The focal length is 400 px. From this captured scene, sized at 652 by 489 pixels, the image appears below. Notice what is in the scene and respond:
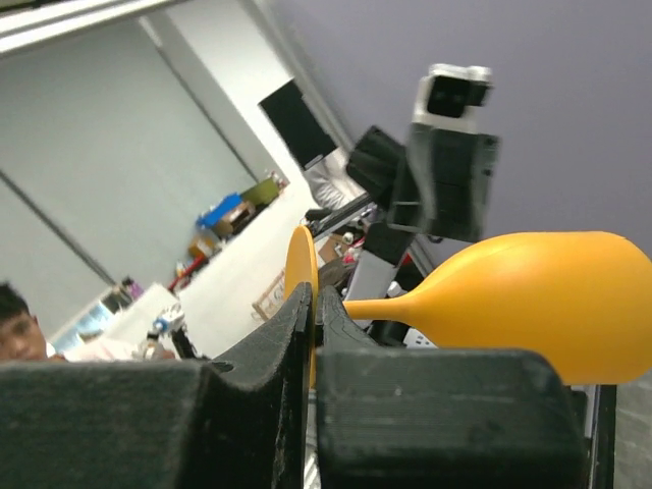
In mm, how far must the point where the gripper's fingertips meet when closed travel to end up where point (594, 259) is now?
130

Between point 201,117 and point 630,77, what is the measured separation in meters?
3.044

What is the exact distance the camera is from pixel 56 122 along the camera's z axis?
240.9 cm

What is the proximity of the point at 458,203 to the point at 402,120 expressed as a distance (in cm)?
45.8

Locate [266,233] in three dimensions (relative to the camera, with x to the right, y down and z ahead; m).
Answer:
(-0.495, -0.058, 2.954)

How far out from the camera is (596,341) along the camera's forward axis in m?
0.166

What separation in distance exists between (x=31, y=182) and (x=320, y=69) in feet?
7.378

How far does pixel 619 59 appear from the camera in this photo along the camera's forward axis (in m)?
0.541

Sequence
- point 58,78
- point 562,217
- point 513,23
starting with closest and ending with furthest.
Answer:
point 513,23, point 562,217, point 58,78

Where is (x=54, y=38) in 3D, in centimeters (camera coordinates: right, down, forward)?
(-38.9, -28.3, 55.2)

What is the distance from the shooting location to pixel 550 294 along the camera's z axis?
173 mm

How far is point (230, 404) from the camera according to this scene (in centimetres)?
4.2

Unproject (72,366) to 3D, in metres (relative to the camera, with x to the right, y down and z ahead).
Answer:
(-0.022, 0.011, 0.034)

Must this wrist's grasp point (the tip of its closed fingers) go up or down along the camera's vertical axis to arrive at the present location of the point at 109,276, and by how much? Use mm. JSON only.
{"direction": "down", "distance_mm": 196}

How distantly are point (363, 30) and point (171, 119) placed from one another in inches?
103.43

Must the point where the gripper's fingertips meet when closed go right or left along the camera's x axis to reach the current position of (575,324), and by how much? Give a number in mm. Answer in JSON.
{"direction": "right", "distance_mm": 105}

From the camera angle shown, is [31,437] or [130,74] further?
[130,74]

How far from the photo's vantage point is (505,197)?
75.1 cm

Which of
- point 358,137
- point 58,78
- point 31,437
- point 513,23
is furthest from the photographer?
point 58,78

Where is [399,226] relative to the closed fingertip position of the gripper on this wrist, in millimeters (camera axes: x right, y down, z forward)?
(65, -31, 225)

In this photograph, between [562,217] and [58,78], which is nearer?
[562,217]

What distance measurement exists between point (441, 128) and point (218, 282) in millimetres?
2406

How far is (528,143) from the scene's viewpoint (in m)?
0.670

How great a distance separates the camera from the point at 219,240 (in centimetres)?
291.2

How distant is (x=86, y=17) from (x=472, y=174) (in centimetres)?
55.9

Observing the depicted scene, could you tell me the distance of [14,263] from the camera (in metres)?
2.128
